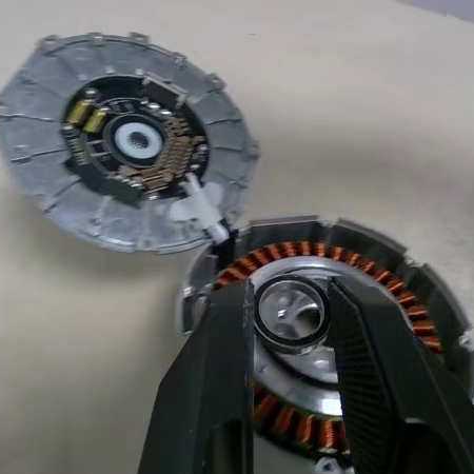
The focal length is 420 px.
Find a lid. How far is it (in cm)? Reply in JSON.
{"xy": [125, 141], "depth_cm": 14.7}
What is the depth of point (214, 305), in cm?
8.1
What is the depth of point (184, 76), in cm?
16.3
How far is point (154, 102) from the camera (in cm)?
15.7
